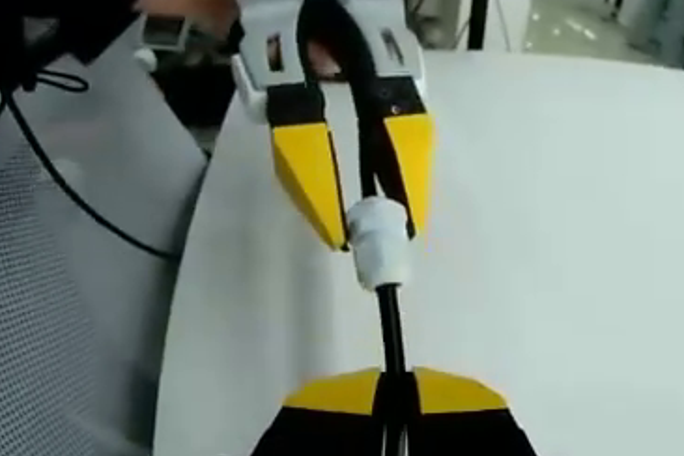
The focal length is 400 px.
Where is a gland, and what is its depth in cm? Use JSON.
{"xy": [382, 236], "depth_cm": 12.7}
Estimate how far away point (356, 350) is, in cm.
22.6
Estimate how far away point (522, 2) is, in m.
1.92
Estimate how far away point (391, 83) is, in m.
0.17
